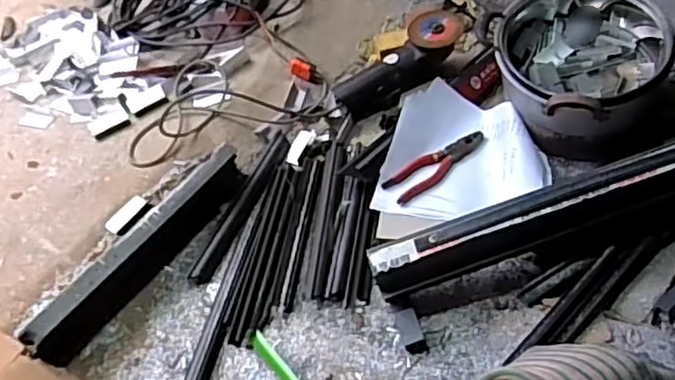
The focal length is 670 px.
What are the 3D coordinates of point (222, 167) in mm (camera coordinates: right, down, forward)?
(-180, -38, 1134)

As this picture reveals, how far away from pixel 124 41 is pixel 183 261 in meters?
0.534

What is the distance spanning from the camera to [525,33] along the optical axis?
3.675 ft

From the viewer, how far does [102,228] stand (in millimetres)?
1093

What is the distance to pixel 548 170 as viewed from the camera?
1033 millimetres

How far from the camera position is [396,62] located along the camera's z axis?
120.0 centimetres

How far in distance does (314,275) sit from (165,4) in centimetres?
69.1

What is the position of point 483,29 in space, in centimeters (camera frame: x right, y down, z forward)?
(24.3, -26.8, 107.6)

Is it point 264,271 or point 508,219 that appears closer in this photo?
point 508,219

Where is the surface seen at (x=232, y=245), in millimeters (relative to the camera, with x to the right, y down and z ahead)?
(-151, 82, 1069)

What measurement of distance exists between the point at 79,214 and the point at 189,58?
36.1cm

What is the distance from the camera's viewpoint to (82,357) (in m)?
0.993

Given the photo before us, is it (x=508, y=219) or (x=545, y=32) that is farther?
(x=545, y=32)

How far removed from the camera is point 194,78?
1247 millimetres

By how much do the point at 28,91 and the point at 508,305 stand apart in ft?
3.268

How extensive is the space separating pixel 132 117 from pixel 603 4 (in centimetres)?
85.4

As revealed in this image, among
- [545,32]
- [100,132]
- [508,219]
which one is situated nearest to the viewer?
[508,219]

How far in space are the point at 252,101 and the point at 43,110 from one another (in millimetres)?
402

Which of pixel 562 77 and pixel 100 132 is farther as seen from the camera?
pixel 100 132

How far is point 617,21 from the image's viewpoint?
1079 mm

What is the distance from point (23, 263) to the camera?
1.079 meters

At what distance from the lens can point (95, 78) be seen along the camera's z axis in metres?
1.321

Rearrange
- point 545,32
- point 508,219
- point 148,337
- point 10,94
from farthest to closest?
point 10,94 > point 545,32 > point 148,337 > point 508,219
